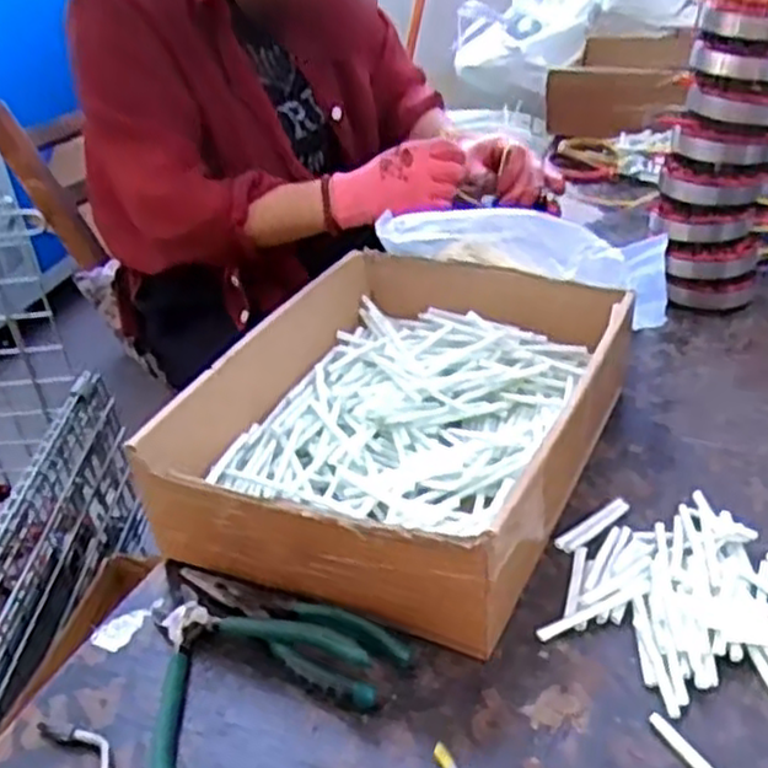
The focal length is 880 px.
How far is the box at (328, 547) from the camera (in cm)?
63.1
